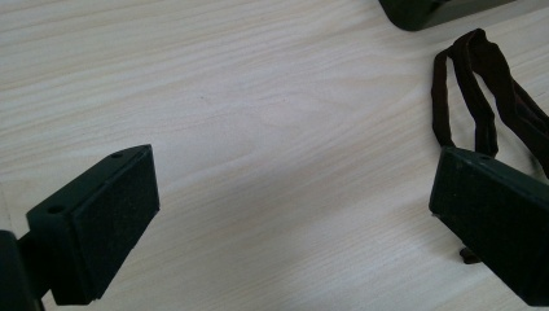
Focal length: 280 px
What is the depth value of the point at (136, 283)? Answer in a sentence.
The depth of the point at (136, 283) is 149 mm.
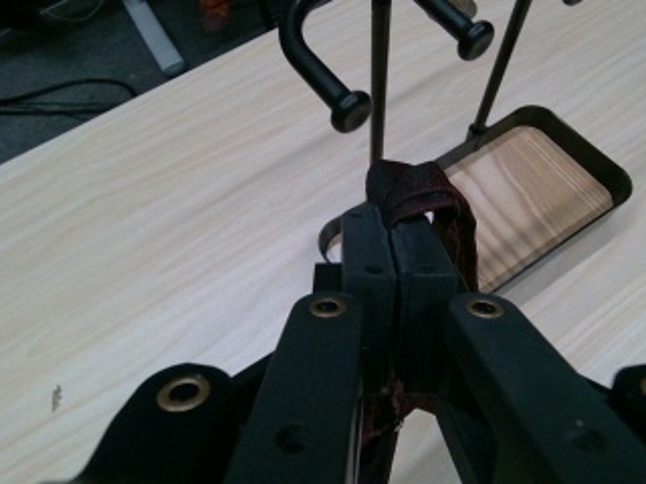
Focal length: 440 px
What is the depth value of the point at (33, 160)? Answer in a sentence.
The depth of the point at (33, 160) is 389 mm.
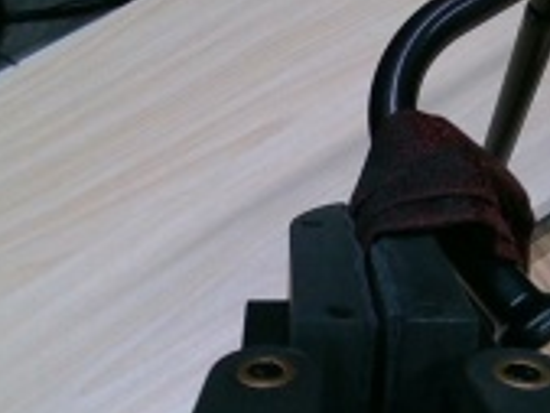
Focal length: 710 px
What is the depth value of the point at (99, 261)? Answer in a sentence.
The depth of the point at (99, 261) is 324 mm.
